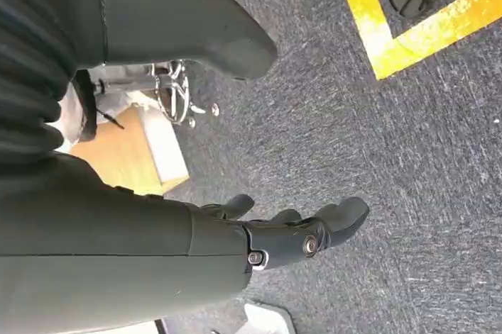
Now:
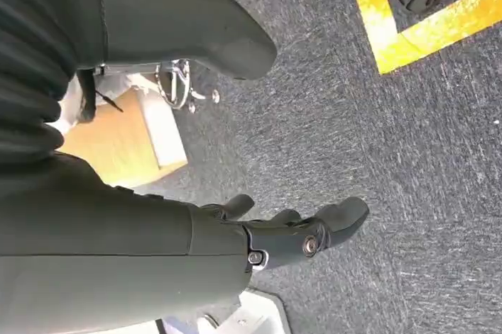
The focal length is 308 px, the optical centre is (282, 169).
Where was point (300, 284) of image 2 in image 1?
[307, 295]
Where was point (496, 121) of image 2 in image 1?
[496, 120]
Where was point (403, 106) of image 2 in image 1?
[402, 110]
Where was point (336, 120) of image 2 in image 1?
[335, 127]
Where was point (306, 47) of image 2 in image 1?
[303, 57]
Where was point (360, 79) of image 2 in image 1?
[358, 86]
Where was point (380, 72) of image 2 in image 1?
[378, 78]
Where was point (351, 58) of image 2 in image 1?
[348, 66]
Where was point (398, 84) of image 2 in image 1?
[396, 88]
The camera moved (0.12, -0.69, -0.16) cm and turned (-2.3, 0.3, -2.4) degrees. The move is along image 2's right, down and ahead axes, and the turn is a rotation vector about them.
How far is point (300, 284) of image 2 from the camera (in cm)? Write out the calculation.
Same point in image 1: (307, 295)
Lens distortion: small
With the camera's turn undone = (307, 295) rotated by (2.3, -0.3, 2.4) degrees = (300, 282)
Parallax in y = 282 - 284 = -2 px, too small to triangulate
Depth ≈ 97.3 cm
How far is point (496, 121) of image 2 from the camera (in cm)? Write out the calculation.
Same point in image 1: (496, 120)
Lens distortion: small
With the camera's turn undone = (496, 120) rotated by (2.3, -0.3, 2.4) degrees = (497, 116)
Parallax in y = 116 - 121 = -5 px, too small to triangulate
Depth ≈ 49.1 cm
